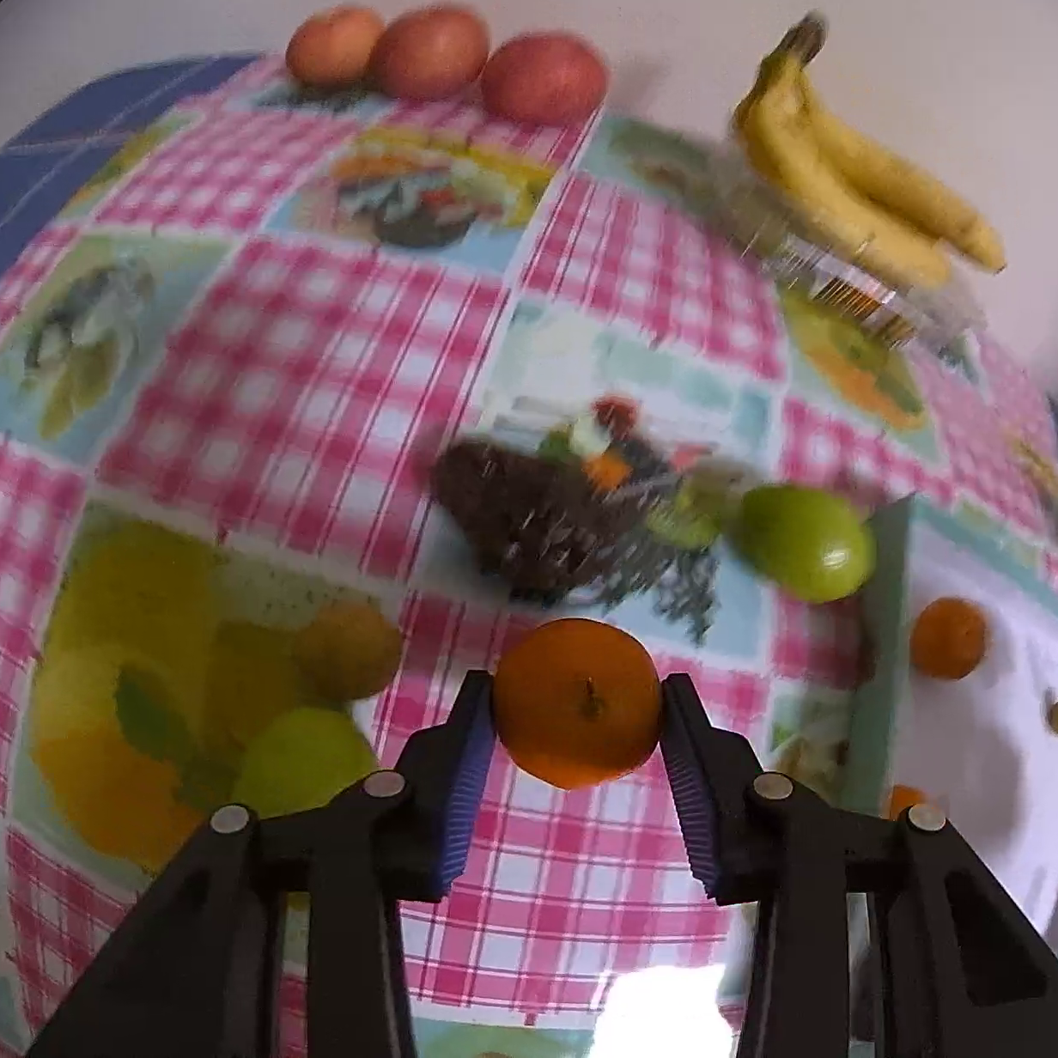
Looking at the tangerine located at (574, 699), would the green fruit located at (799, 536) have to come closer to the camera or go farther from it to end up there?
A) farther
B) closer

B

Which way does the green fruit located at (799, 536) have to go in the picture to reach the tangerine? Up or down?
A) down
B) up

A

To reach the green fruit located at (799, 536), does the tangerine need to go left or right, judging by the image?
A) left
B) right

B

